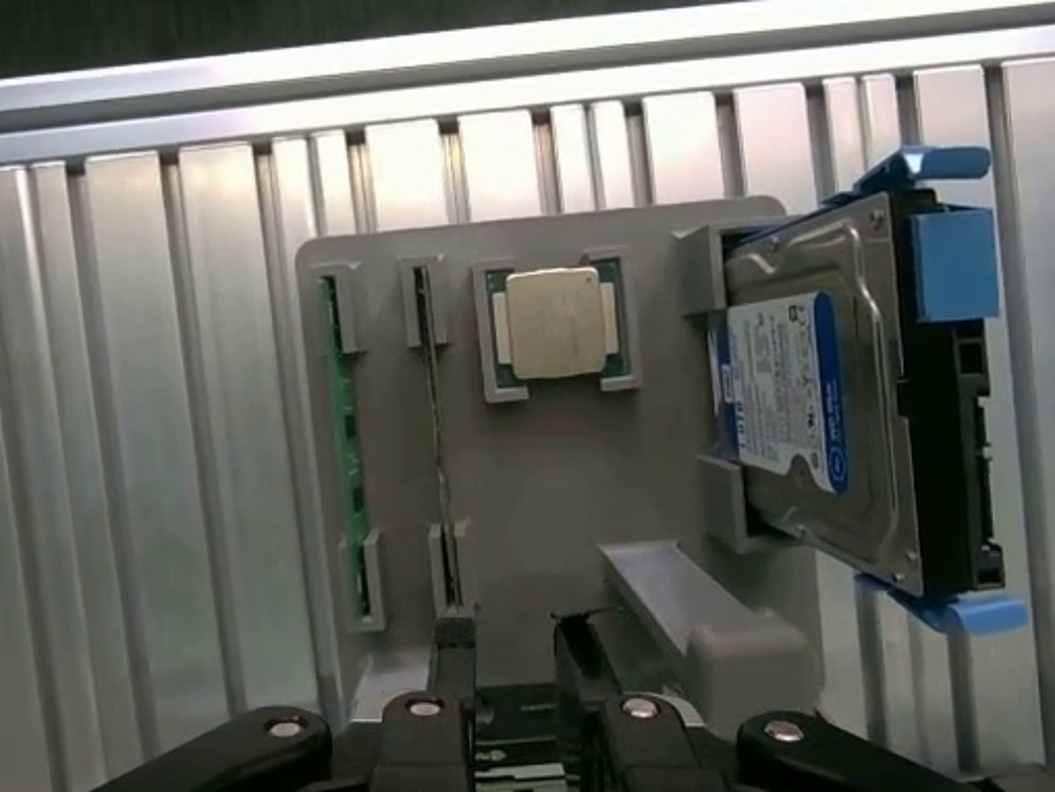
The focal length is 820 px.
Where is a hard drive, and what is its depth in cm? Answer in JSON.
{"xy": [848, 333], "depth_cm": 22.1}
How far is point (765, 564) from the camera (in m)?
0.35
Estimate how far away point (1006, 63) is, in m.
0.36
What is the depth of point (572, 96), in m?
0.35
